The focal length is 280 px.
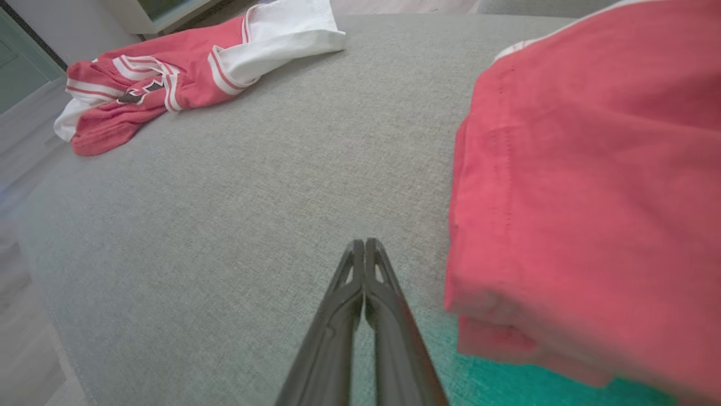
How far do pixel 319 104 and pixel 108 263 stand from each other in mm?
205

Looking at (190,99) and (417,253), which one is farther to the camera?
(190,99)

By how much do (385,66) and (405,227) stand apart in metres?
0.165

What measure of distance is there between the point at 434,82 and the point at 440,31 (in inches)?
3.83

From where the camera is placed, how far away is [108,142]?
29.4 cm

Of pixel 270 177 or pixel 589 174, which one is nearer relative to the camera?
pixel 589 174

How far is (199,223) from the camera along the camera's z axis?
0.192m

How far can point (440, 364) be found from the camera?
109 mm

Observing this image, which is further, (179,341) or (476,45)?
(476,45)

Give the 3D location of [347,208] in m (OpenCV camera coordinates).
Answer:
(-0.008, -0.010, 0.160)

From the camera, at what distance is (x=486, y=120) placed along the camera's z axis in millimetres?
119

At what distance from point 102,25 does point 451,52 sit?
7.371 feet

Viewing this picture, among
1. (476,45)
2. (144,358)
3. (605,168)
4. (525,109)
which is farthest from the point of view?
(476,45)

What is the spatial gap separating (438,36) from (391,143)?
151 millimetres

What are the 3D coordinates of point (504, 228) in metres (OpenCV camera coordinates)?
(0.045, 0.001, 0.086)

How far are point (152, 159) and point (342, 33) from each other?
214 mm

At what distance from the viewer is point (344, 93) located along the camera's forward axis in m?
0.226

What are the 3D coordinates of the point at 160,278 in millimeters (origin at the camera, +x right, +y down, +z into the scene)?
(-132, 35, 180)

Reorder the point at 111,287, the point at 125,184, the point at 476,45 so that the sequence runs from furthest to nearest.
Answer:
the point at 125,184 → the point at 476,45 → the point at 111,287

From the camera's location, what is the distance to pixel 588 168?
0.086 m

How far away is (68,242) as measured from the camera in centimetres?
24.0

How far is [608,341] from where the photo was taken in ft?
0.209

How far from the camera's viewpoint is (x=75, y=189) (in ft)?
0.916
